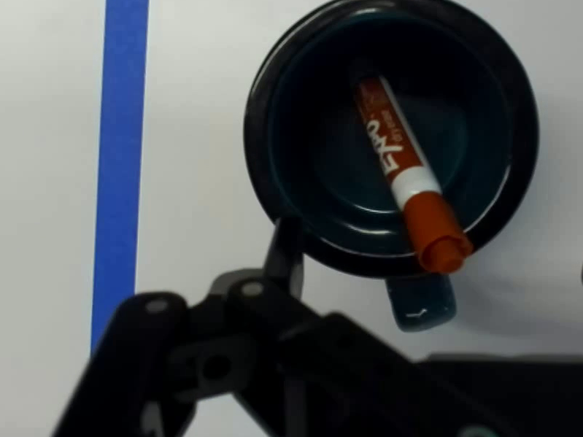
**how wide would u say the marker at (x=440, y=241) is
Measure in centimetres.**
1.6 cm

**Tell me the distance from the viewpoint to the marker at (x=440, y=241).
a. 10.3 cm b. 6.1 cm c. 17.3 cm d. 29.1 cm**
c

